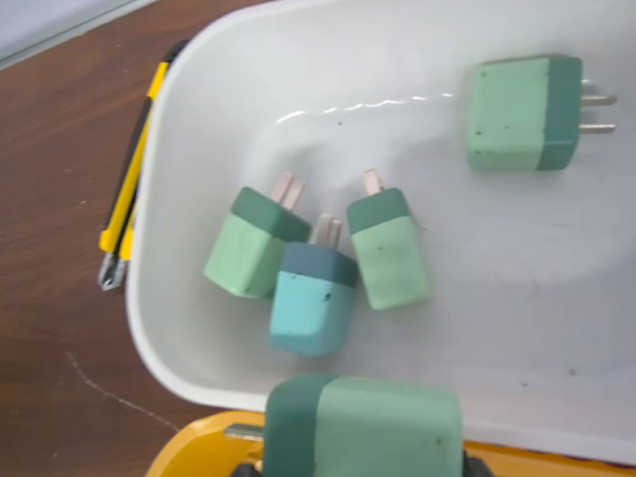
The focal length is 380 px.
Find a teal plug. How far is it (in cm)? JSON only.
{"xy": [318, 276], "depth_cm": 17.2}
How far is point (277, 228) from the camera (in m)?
0.186
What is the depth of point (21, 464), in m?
0.262
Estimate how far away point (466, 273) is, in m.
0.191
